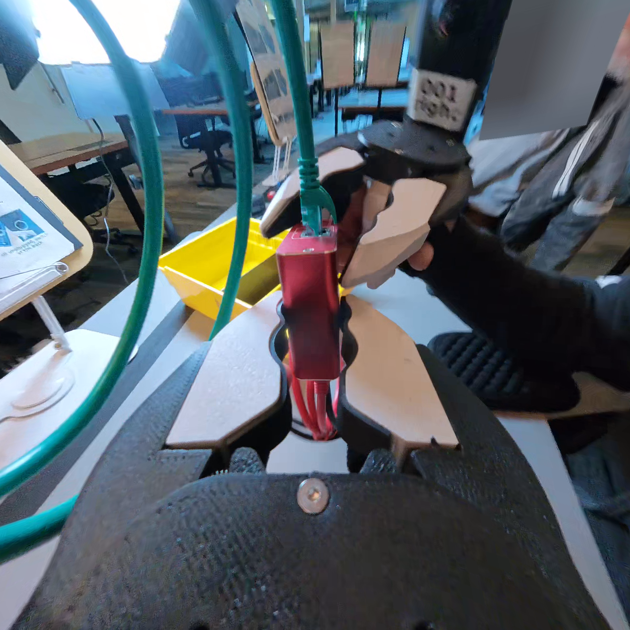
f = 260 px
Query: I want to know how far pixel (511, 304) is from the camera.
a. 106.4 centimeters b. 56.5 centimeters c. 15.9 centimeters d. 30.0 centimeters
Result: d
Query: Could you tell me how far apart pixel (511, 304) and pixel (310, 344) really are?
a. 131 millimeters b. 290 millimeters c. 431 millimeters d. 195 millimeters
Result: b
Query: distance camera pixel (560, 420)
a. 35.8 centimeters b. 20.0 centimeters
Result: a
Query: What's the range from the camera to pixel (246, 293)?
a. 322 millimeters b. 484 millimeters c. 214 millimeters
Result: b
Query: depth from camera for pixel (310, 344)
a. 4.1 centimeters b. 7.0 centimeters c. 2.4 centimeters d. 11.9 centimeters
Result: d
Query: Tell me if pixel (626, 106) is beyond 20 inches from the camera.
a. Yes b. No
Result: a
